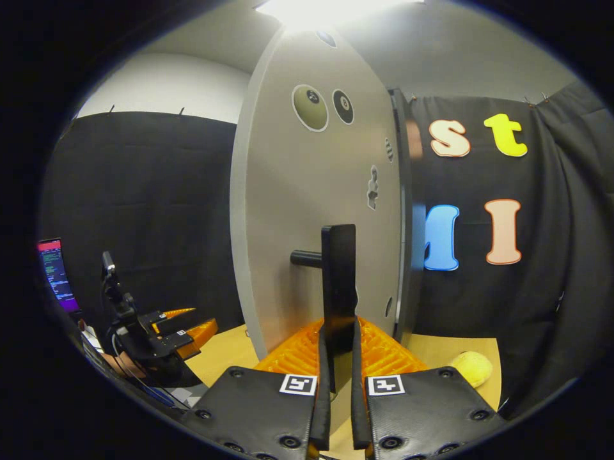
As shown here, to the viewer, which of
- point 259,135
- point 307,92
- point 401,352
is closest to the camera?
point 401,352

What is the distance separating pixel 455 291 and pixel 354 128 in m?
0.869

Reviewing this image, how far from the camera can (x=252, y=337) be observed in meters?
0.113

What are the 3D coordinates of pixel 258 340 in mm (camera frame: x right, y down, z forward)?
(-34, 79, 111)

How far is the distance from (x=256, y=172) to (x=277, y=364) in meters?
0.117

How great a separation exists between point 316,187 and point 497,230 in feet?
2.944

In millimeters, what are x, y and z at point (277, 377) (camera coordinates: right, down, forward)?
(-16, 68, 63)

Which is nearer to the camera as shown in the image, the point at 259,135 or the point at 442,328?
the point at 259,135

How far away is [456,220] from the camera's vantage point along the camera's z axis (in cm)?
69.3

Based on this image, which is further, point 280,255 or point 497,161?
point 497,161

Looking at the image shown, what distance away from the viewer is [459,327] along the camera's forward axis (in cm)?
64.8

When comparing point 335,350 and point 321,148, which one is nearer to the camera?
point 335,350

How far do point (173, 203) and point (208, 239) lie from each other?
0.933 feet

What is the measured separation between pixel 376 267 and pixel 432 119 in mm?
1020

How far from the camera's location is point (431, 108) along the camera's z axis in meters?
0.768

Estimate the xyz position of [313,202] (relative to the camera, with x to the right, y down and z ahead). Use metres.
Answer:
(0.005, -0.023, 0.150)

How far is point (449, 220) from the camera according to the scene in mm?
698

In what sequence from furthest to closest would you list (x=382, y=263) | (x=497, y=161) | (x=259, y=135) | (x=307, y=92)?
(x=497, y=161)
(x=382, y=263)
(x=307, y=92)
(x=259, y=135)

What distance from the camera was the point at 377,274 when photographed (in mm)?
276

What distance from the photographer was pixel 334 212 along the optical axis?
17.2 cm

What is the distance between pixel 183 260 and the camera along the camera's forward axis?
861mm

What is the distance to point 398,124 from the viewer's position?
37.6 cm

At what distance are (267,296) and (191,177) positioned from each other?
102.7 cm
